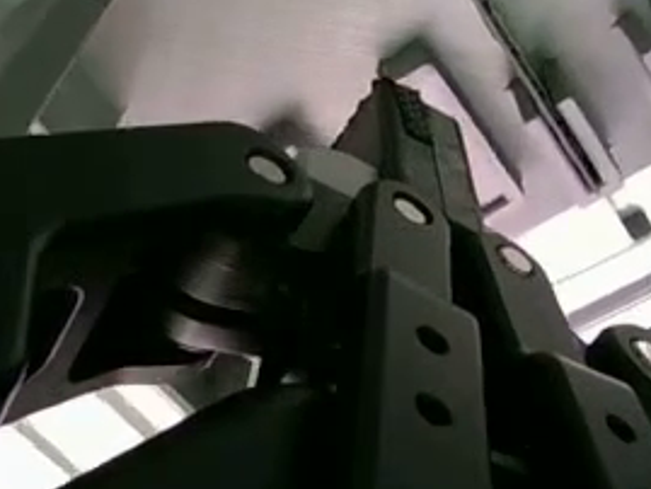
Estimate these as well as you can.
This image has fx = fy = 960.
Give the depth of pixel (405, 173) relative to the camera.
Looking through the camera, pixel (405, 173) is about 14.1 cm away.
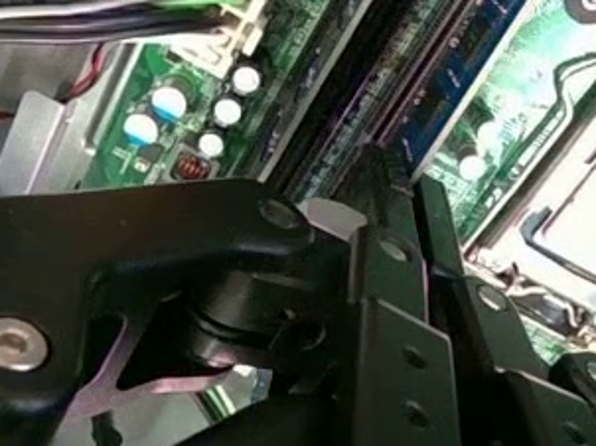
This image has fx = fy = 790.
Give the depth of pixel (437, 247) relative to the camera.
Looking through the camera, pixel (437, 247) is about 14.0 cm away.
